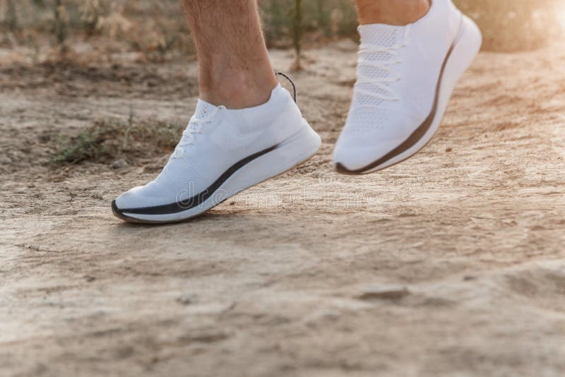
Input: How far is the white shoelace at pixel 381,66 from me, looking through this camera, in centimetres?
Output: It's about 140.2 cm away.
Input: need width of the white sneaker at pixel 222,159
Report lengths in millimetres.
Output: Around 125 mm, I'd say.
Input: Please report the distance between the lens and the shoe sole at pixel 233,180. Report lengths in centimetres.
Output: The camera is 147.5 cm from the shoe sole at pixel 233,180.
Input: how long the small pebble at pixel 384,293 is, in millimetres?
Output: My estimate is 52 mm.
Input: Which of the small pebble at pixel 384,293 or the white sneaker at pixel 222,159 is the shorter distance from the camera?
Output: Looks like the small pebble.
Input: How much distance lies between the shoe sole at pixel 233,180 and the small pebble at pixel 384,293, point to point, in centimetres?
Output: About 39.1 cm apart.
